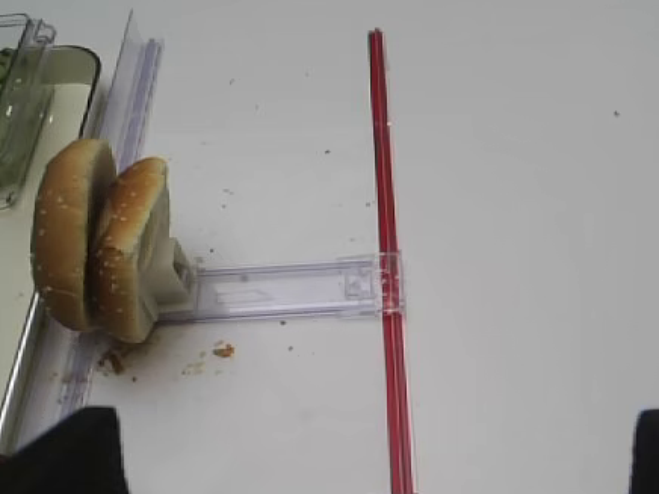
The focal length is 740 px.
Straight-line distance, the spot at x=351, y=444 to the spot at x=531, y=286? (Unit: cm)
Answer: I get 13.2 cm.
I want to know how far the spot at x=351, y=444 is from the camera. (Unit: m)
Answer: Close to 0.351 m.
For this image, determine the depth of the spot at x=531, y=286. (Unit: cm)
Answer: I'd estimate 39.6 cm.
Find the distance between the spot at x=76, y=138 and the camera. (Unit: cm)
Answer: 50.1 cm from the camera.
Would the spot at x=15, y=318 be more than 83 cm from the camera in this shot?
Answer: No.
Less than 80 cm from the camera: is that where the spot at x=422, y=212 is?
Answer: Yes.
